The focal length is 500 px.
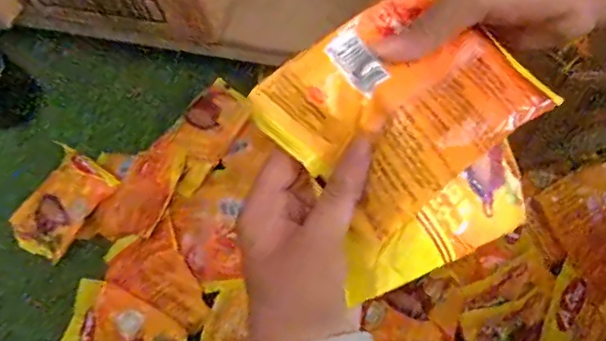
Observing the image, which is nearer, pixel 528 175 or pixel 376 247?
pixel 376 247

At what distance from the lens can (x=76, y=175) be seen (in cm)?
62.8

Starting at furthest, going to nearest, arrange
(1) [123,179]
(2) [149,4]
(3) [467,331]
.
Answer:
(1) [123,179] → (2) [149,4] → (3) [467,331]

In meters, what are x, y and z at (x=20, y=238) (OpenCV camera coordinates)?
(-0.317, 0.075, 0.650)

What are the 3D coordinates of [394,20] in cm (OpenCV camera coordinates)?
(4.9, -8.0, 25.9)

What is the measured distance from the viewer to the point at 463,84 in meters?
0.241

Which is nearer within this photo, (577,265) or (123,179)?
(577,265)

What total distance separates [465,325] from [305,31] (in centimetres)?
36.0

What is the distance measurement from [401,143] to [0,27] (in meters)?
0.569

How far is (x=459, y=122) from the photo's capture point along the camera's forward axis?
0.237 meters

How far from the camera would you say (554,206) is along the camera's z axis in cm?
48.1

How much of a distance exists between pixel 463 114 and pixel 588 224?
0.331 metres

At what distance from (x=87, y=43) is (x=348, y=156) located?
52.3 centimetres

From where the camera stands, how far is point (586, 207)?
0.477 m

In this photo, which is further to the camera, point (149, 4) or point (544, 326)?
point (149, 4)

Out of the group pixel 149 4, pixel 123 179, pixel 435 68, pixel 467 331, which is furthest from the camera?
pixel 123 179

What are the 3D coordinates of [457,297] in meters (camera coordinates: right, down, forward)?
(0.148, 0.121, 0.470)

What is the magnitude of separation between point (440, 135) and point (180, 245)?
414 mm

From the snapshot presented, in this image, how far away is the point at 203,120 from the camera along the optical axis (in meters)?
0.635

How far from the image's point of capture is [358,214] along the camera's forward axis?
256 millimetres

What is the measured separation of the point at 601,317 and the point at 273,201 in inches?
15.52

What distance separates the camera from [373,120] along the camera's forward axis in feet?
0.809

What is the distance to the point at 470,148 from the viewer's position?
234 millimetres
